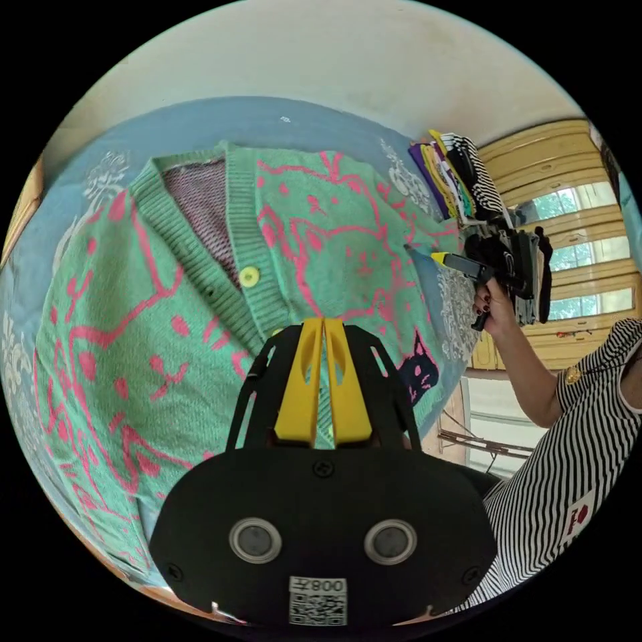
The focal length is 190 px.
- measured depth of the spot at pixel (249, 315): 8 in
- the spot at pixel (182, 186) distance from viewpoint: 6 in
- the spot at pixel (236, 244)/the spot at pixel (459, 336) closer to camera: The spot at pixel (236, 244)
- dist the spot at pixel (182, 186) to the spot at pixel (459, 336): 30 in
